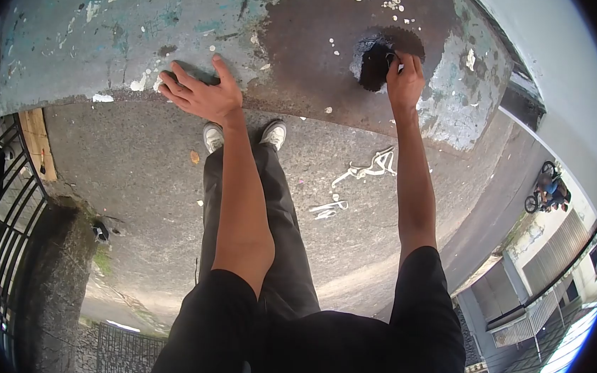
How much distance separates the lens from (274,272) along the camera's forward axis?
56.3 cm

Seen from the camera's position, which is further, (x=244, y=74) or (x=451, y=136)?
(x=451, y=136)

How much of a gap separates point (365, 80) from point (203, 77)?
326 millimetres

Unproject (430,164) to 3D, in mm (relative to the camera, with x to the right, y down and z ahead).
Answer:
(1073, -173, 1528)

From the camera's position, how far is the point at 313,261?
2066 mm

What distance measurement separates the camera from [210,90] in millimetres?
324

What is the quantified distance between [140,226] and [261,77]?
1484 mm

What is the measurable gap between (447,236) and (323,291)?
8.123ft

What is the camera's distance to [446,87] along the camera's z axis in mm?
449

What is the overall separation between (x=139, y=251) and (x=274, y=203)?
154.0cm

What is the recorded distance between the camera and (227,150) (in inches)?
13.16

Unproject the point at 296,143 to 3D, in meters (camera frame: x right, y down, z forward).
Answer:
(-0.009, -0.222, 1.104)

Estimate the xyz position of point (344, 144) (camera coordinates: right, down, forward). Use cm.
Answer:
(26.0, -23.5, 119.1)

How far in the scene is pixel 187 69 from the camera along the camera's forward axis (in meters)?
0.31

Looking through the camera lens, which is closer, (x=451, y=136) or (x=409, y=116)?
(x=409, y=116)

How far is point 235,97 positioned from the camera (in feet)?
1.15

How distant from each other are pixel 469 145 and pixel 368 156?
2.304 feet

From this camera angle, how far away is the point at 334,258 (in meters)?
2.14

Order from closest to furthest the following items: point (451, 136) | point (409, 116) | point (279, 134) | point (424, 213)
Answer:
point (424, 213), point (409, 116), point (451, 136), point (279, 134)

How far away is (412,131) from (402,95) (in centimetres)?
7.2

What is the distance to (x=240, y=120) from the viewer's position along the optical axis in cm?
35.3

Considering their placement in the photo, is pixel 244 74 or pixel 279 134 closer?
pixel 244 74

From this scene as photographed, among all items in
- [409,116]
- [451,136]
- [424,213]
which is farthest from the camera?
[451,136]
